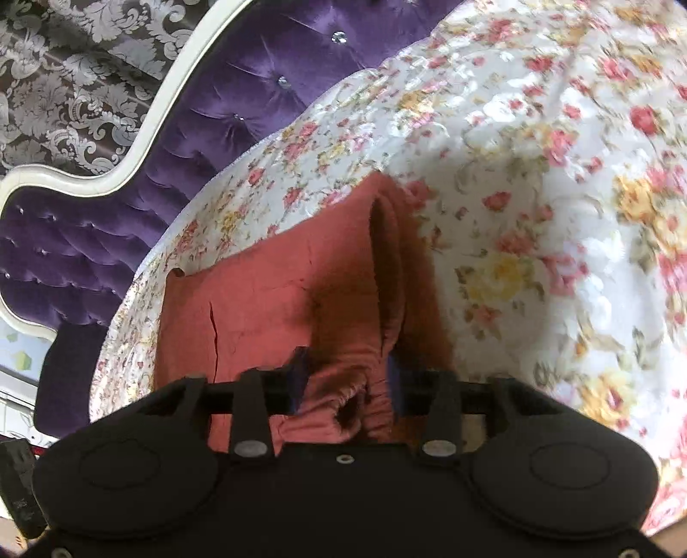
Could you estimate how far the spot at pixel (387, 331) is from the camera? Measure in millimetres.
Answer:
Roughly 146 mm.
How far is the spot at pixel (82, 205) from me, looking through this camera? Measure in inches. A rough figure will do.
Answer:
Roughly 22 in.
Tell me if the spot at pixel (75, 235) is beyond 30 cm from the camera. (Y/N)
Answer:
Y.
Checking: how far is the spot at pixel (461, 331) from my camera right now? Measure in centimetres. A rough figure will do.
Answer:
Roughly 15 cm.
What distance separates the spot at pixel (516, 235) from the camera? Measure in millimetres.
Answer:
Roughly 149 mm.
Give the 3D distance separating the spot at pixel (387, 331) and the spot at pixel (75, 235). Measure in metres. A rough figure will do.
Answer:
Roughly 0.82 m.
